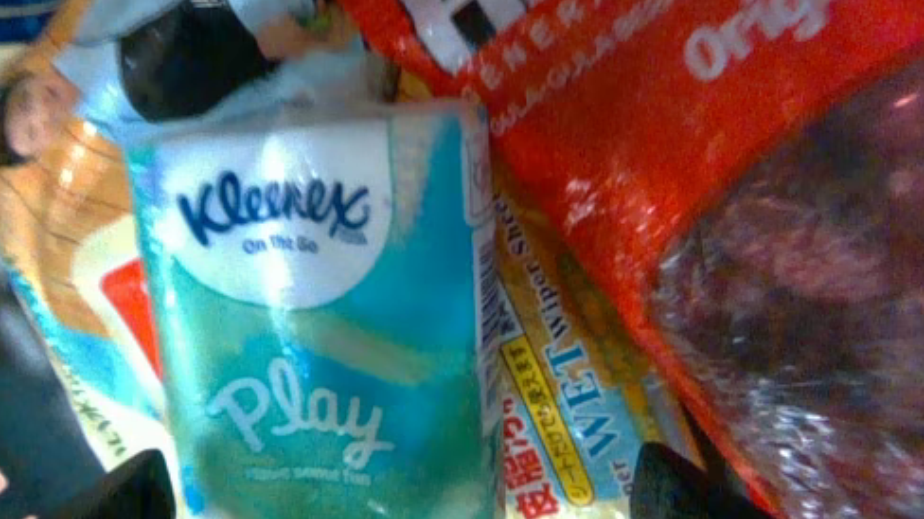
the red bag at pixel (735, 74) ahead of fingertips along the tool axis: 0.6 inches.
gap fingertips the packet at pixel (315, 211): 1.7 inches.
the red bag left/right of gripper: Right.
up-down alignment to the red bag, tool frame: 2.3 inches up.
